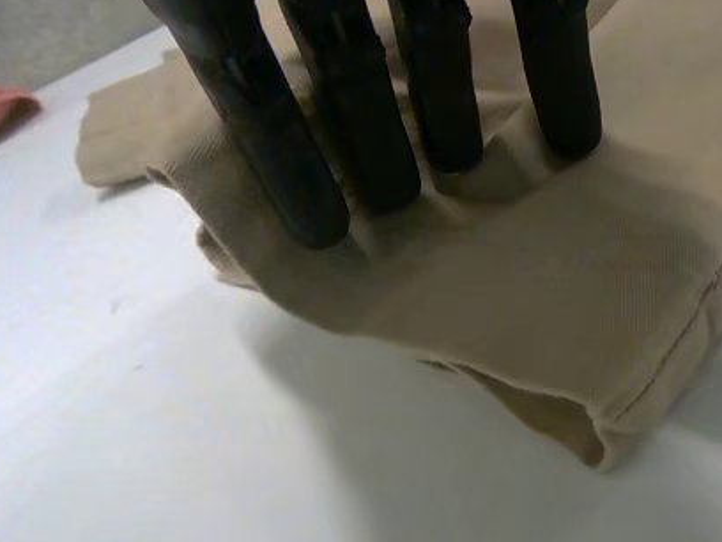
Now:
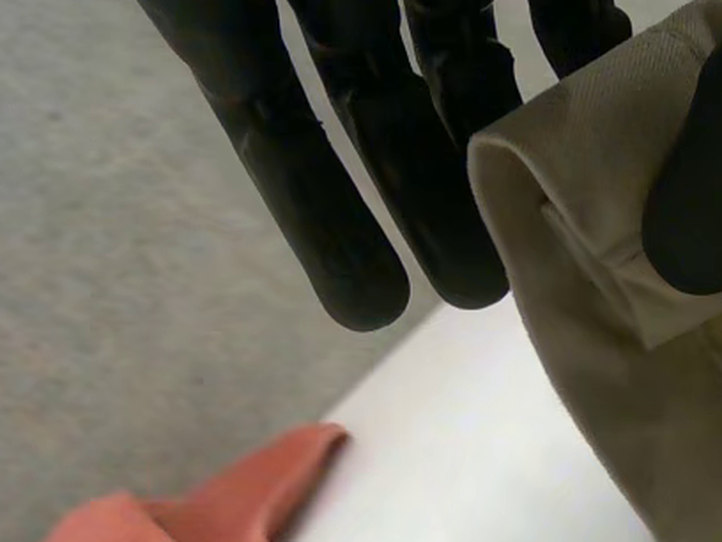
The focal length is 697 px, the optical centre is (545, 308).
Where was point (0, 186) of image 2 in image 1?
out of view
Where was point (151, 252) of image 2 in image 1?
out of view
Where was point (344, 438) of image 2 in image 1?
[34, 109]
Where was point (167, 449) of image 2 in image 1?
out of view
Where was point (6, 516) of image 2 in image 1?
out of view
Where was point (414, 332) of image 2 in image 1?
[143, 36]
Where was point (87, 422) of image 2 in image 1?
out of view
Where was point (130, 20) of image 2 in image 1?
out of view
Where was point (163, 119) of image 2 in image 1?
out of view
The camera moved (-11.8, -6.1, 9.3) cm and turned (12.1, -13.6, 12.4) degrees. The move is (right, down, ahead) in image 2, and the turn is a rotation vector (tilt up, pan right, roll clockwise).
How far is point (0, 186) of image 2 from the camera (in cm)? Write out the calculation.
Match in image 1: out of view, so can't triangulate
Depth ~ 51.2 cm
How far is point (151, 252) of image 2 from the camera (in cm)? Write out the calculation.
Match in image 1: out of view, so can't triangulate
Depth ~ 56.1 cm
